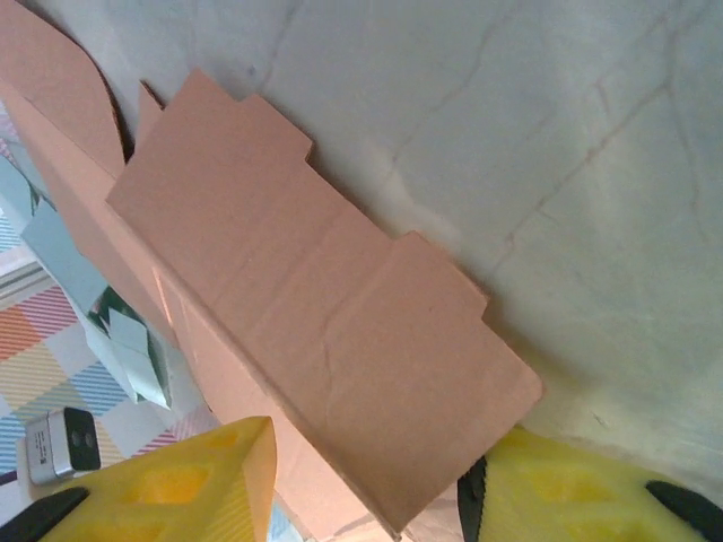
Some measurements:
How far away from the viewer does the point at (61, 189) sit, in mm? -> ~240 mm
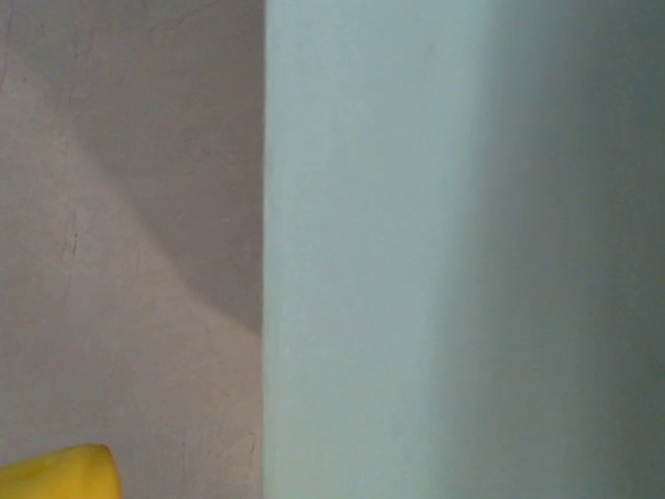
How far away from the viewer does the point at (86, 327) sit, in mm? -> ~197 mm
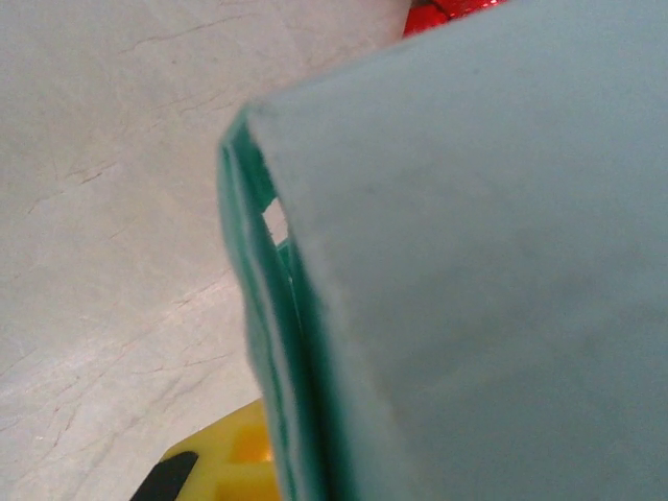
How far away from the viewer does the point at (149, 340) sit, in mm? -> ~215 mm
